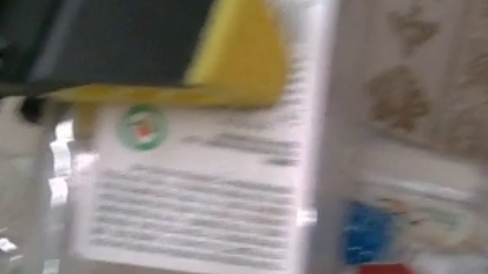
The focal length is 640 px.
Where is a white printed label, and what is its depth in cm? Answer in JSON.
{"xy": [204, 191], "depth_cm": 17.2}
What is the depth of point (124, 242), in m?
0.169
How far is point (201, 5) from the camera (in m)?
0.152
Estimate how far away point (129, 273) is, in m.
0.169
